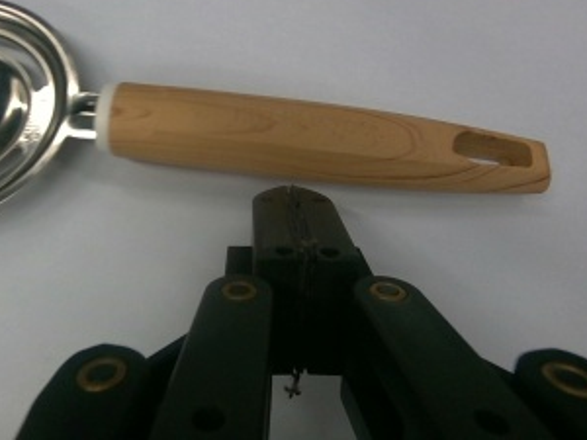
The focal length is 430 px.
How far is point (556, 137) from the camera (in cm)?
14.2
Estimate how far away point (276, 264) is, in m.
0.078
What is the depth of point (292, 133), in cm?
11.8
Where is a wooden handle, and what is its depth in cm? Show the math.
Position in the image: (321, 137)
Edge pixels: (71, 115), (549, 168)
Span in pixels = sqrt((549 - 71)^2 + (168 - 115)^2) = 481 px
True span ≈ 14.3 cm
Depth = focal length * true span / span in pixels = 430 * 14.3 / 481 = 12.8 cm
